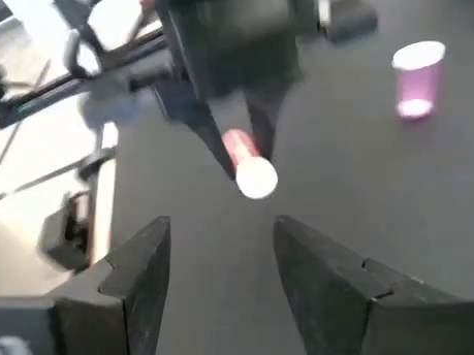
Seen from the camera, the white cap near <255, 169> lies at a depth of two hundred thirty-six millimetres.
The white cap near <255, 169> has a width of twenty-eight millimetres.
